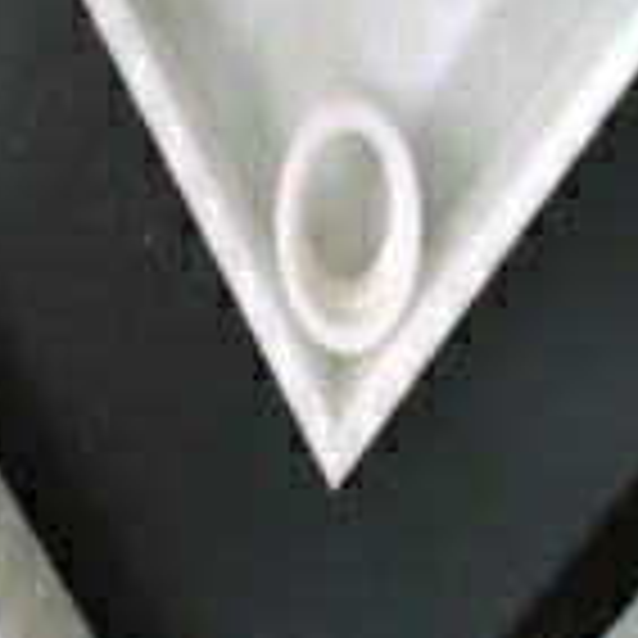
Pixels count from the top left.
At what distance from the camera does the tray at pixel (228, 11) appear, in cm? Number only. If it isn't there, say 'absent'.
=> 17.7
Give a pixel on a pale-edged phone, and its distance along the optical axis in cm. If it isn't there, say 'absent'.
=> absent
